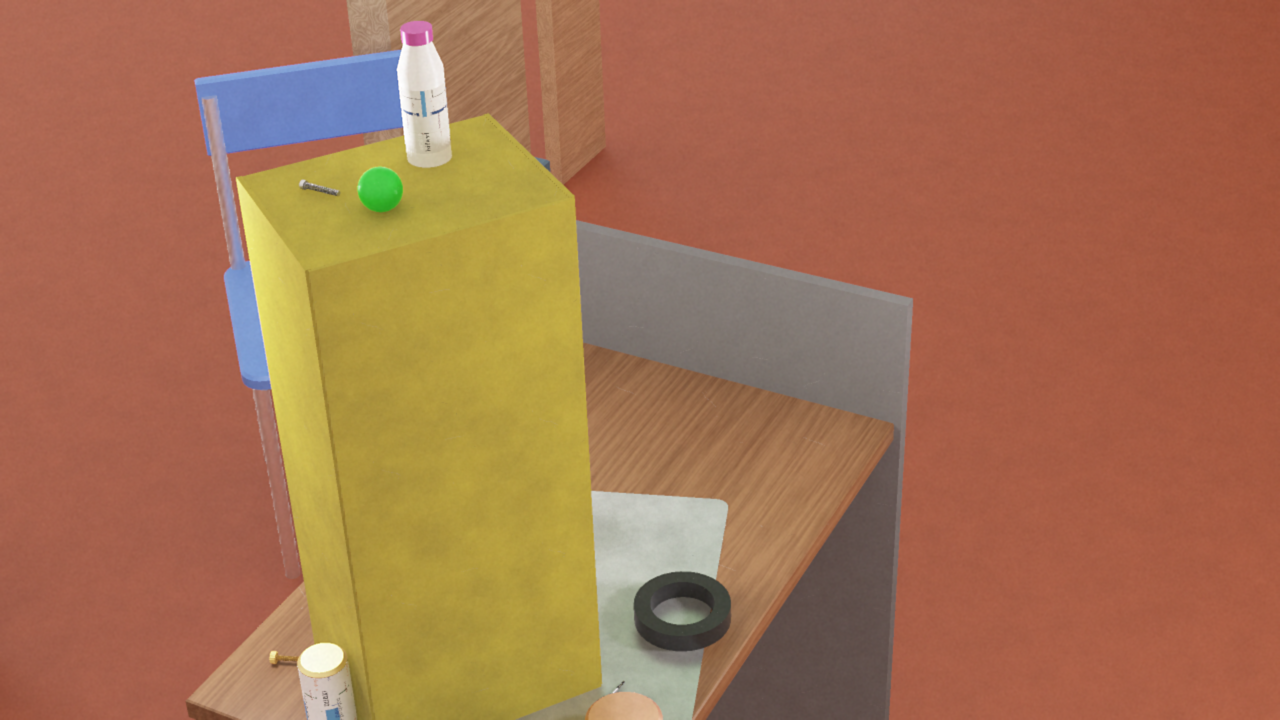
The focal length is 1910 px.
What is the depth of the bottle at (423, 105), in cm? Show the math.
True size ≈ 14.5 cm
Opposite edges: (415, 21), (430, 166)
Size in the image = √((430 - 415)² + (166 - 21)²) = 146 px
Distance = focal length · true size / size in the image = 1910 · 14.5 / 146 = 189.7 cm
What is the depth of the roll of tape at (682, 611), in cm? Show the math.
True size ≈ 11.3 cm
Opposite edges: (634, 611), (730, 611)
Size in the image = 730 - 634 = 96 px
Distance = focal length · true size / size in the image = 1910 · 11.3 / 96 = 224.8 cm
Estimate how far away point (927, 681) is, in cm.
331.8
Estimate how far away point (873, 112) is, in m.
5.131
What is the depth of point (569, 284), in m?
1.873
